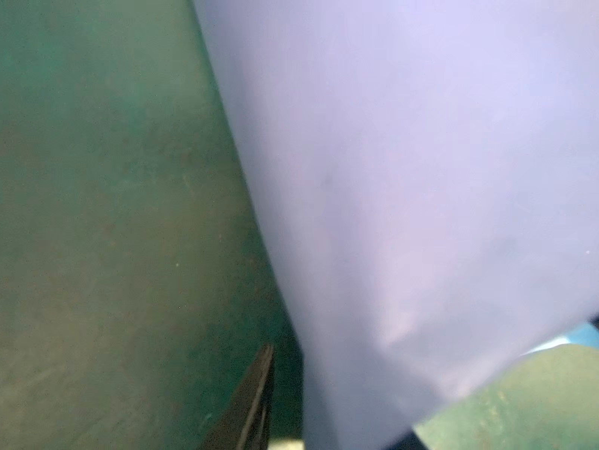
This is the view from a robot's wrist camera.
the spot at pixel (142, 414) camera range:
10 cm.
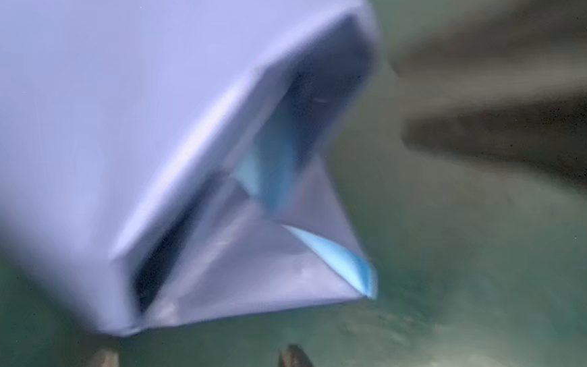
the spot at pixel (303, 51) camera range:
15 cm.
